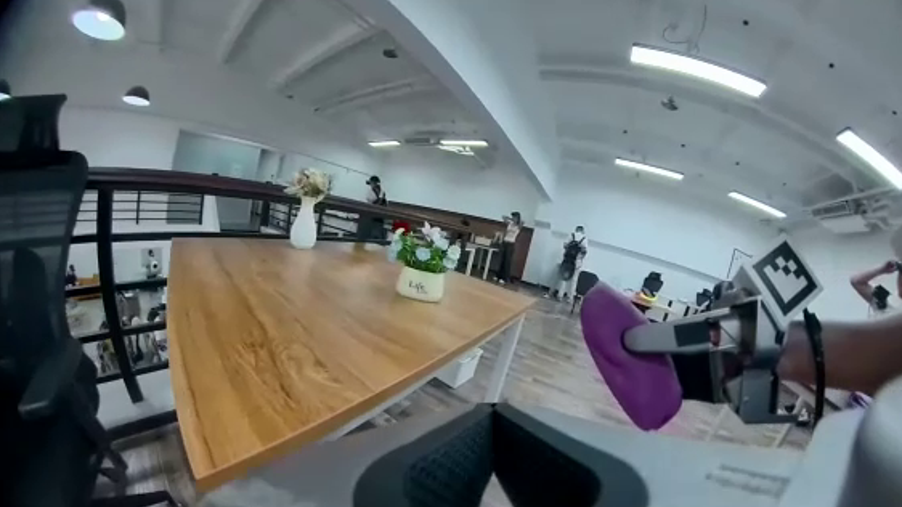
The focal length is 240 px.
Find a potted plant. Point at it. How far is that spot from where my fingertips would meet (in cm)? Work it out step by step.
Where the fingertips would meet: pixel (500, 390), depth ≈ 11.0 cm
Potted plant: pixel (426, 252), depth ≈ 57.5 cm
Ahead = object depth - fingertip depth = 57.5 - 11.0 = 46.5 cm
Right of the fingertips ≈ -14.8 cm
Down from the fingertips ≈ -11.7 cm
Total distance = √(ahead² + right² + down²) = √(46.5² + (-14.8)² + (-11.7)²) = 50.2 cm
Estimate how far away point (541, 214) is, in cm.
517.0
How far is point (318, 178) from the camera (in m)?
0.746
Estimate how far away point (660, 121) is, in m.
2.884
